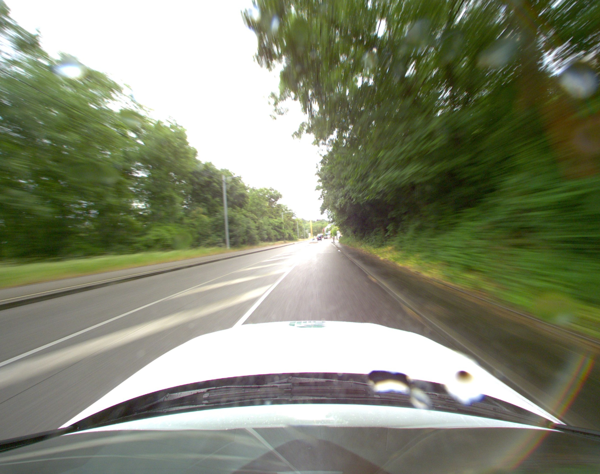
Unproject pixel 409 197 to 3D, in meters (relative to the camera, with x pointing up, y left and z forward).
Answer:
(1.89, -5.32, 11.37)

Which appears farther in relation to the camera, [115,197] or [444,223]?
[115,197]

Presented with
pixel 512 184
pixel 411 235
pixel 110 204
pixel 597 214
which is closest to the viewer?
pixel 597 214

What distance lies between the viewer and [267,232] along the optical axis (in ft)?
153

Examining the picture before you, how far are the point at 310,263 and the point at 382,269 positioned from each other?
4986mm

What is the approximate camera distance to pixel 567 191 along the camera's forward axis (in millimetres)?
3872

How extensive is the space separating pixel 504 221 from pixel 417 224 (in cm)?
633

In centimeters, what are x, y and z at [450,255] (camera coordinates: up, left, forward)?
(-57, -425, 654)

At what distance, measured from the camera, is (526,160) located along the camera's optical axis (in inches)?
174

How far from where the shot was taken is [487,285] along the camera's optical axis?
194 inches

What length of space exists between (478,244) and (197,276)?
963 cm

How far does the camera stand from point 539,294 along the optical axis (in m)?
3.87

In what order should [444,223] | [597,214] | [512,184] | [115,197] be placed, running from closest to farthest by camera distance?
[597,214], [512,184], [444,223], [115,197]

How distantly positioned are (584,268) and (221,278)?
30.8ft

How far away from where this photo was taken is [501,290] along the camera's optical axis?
4063 mm

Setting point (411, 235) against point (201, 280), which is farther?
point (411, 235)

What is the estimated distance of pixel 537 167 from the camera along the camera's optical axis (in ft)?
16.2

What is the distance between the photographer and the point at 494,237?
551 centimetres

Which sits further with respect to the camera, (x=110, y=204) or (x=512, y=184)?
(x=110, y=204)

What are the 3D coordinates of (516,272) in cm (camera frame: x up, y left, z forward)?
(-72, -414, 439)

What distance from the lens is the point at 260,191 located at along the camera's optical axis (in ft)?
154

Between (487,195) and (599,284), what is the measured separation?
3.93 m

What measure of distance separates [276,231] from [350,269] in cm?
4673
